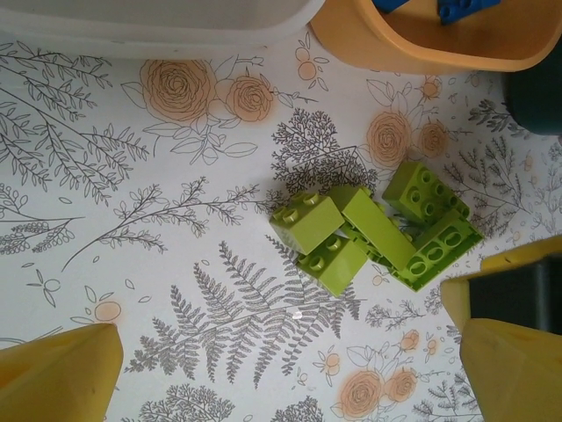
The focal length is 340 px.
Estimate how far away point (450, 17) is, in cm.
23.6
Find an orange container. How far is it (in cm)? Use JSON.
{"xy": [507, 37], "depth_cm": 22.5}
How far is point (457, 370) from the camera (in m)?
0.30
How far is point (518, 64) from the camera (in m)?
0.20
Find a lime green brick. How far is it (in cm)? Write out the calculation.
Pixel: (335, 263)
Opposite edges: (318, 279), (348, 239)
Span in the image = sqrt((348 - 318)^2 + (279 - 239)^2) = 50 px
True span: about 3.0 cm
Distance from the camera = focal length * true span / span in the image = 340 * 3.0 / 50 = 20.4 cm
